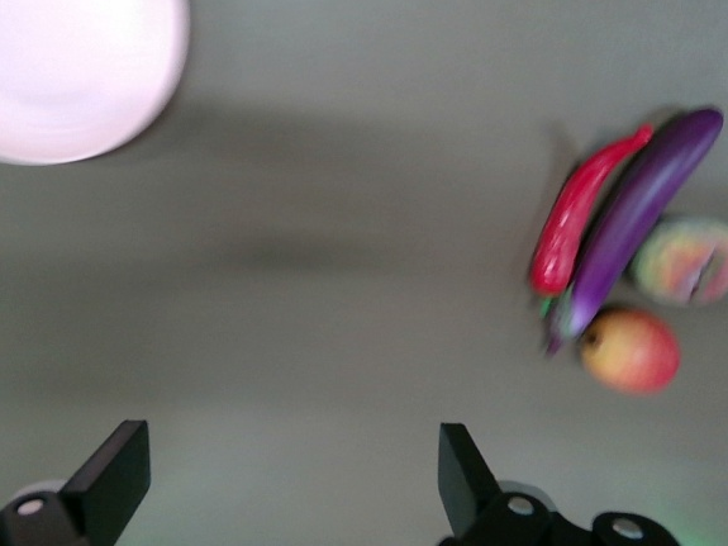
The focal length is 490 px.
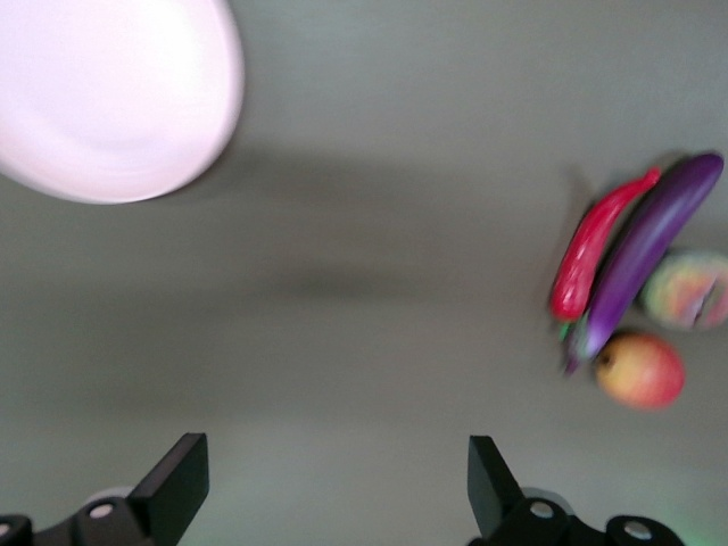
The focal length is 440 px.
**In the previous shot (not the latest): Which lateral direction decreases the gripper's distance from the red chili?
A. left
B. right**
B

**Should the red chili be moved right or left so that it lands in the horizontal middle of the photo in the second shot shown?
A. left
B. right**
A

